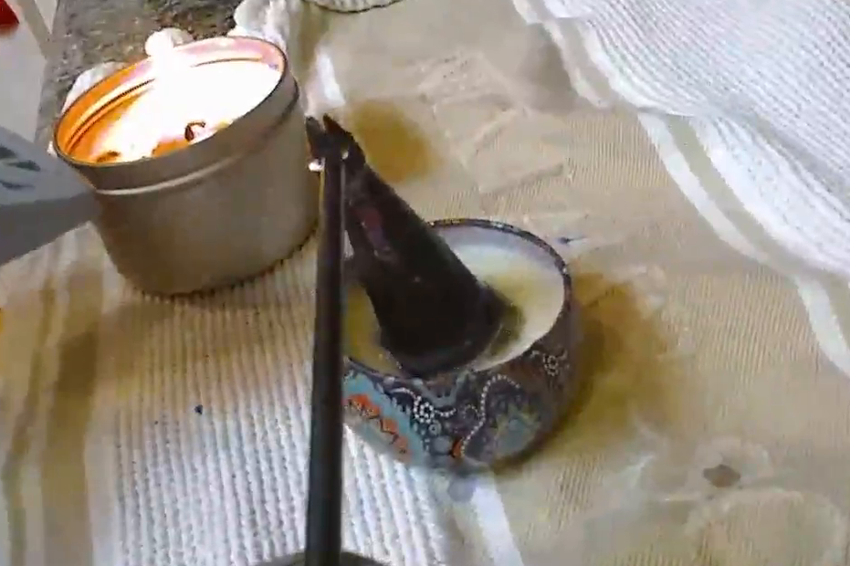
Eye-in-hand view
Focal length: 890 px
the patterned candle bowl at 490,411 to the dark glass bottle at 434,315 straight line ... 24mm.
